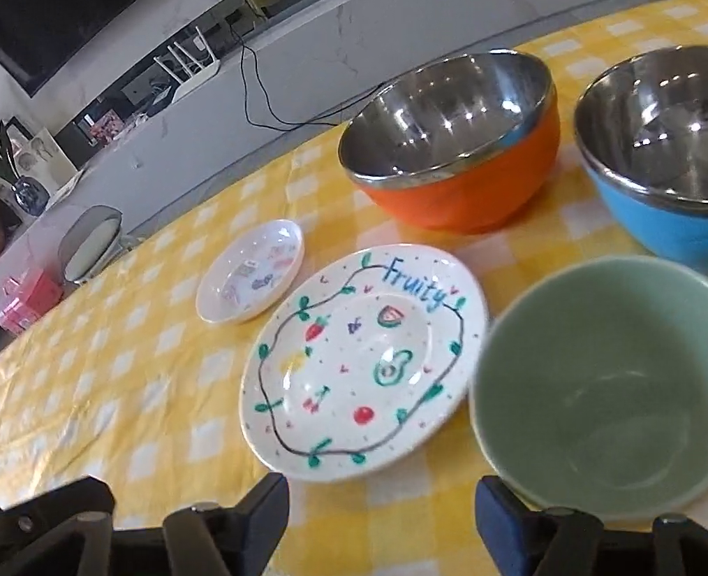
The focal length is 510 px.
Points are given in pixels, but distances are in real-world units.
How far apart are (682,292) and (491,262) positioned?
0.406 feet

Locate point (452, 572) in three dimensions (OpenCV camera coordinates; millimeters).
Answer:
(37, 106, 173)

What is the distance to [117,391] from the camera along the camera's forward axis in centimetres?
38.7

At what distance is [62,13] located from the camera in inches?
55.18

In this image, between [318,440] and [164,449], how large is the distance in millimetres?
129

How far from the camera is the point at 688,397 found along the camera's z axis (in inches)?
6.30

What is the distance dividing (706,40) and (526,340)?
33.3 centimetres

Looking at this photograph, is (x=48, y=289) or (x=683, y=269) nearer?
(x=683, y=269)

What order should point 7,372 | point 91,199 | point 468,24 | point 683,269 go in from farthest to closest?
point 91,199 → point 468,24 → point 7,372 → point 683,269

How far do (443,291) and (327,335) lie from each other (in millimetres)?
69

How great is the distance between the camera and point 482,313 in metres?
0.23

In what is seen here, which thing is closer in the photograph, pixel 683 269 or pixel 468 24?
pixel 683 269

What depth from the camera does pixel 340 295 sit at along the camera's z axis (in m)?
0.30

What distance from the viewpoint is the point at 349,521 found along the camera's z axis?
0.21 metres

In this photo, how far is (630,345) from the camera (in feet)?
0.57

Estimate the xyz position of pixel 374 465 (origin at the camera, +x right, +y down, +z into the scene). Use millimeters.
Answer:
(8, 74, 209)

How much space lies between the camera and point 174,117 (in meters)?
1.57

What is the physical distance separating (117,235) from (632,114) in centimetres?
147.5

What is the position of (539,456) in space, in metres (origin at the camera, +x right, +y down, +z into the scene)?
(0.062, 0.055, 0.161)

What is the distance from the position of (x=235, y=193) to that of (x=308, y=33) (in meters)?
1.12

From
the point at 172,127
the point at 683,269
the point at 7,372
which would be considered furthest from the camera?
the point at 172,127

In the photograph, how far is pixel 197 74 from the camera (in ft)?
5.26

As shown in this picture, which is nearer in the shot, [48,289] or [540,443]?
[540,443]
